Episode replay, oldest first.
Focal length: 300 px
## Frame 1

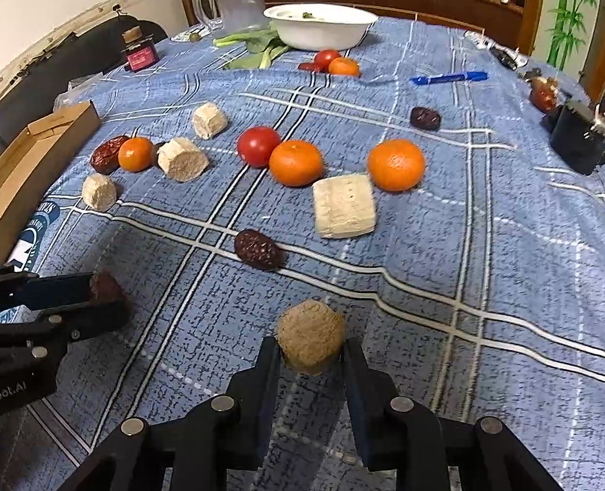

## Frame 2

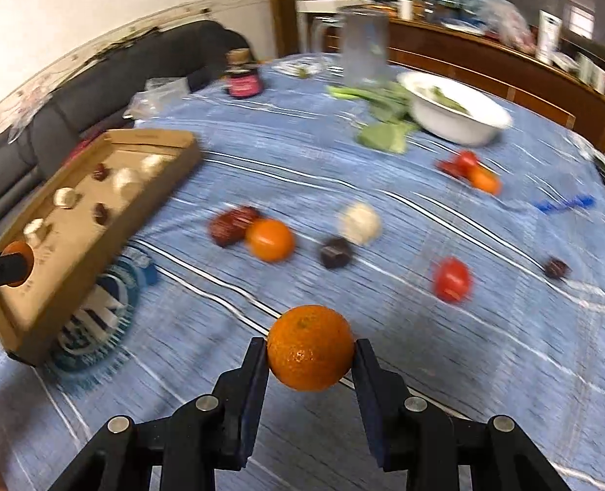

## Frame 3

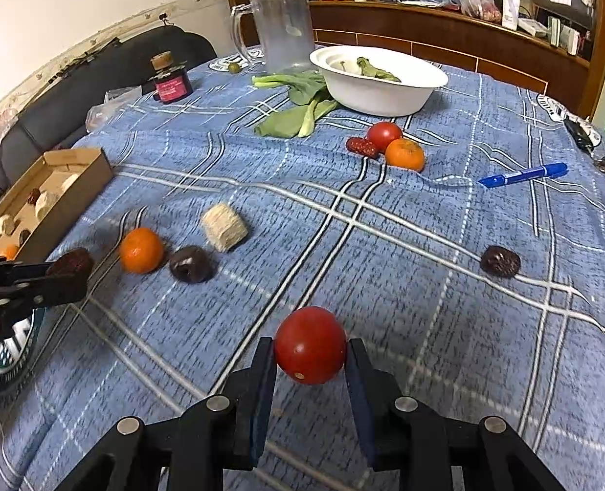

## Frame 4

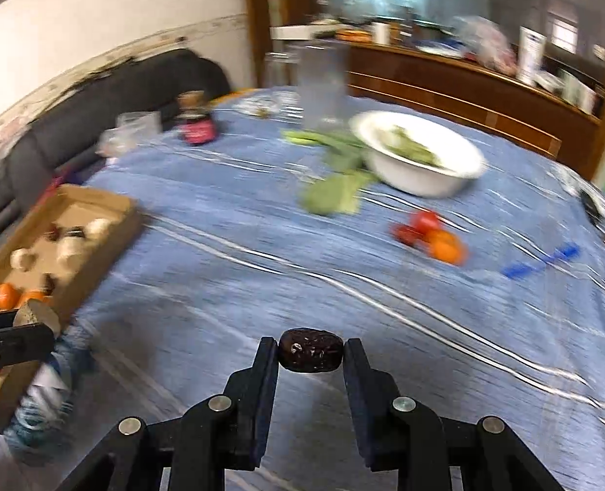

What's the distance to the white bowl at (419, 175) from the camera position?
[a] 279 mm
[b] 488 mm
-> a
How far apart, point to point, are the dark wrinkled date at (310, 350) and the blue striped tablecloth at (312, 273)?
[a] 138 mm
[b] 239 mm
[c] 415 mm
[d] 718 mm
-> a
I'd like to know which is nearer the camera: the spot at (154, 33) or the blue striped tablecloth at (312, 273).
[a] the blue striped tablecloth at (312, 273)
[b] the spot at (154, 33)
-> a
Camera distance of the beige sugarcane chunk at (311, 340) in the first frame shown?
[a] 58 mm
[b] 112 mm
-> b
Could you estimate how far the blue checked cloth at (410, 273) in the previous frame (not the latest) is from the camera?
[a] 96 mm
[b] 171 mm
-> b
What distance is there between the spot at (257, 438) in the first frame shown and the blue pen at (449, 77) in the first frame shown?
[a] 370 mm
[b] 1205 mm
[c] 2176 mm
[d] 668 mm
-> a
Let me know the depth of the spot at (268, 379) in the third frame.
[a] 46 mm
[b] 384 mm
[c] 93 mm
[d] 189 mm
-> c
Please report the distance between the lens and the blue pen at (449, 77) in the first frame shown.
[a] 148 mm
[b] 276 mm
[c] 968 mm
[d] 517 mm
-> b
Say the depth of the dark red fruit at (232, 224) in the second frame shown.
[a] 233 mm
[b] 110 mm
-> a
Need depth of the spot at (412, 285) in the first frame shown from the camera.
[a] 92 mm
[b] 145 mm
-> b
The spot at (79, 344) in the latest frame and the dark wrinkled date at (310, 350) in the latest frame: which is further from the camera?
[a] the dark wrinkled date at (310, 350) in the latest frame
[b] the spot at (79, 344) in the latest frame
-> b
